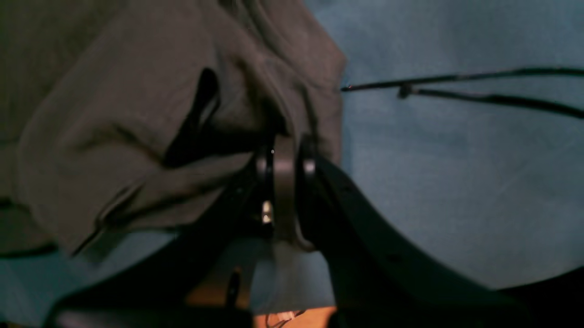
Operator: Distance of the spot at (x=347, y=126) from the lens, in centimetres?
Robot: ~13.5cm
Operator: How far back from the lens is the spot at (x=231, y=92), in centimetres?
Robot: ~13.2cm
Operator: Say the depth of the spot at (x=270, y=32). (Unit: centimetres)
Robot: ~12.2cm
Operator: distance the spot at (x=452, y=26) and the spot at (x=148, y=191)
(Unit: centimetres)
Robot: ~18.3cm
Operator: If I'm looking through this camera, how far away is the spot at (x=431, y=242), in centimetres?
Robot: ~13.2cm
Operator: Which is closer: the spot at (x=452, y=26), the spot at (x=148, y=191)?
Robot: the spot at (x=452, y=26)
